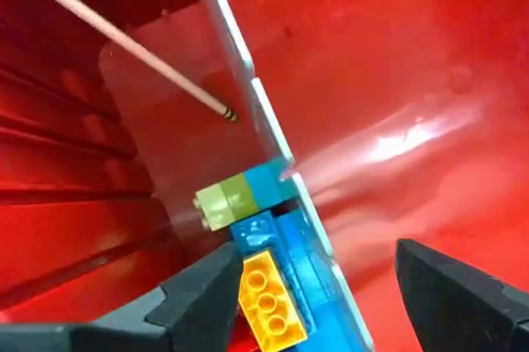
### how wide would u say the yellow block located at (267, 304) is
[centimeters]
approx. 3.0 centimeters

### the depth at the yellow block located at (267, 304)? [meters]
approx. 0.212 meters

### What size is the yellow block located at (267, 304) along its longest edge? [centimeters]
approx. 5.8 centimeters

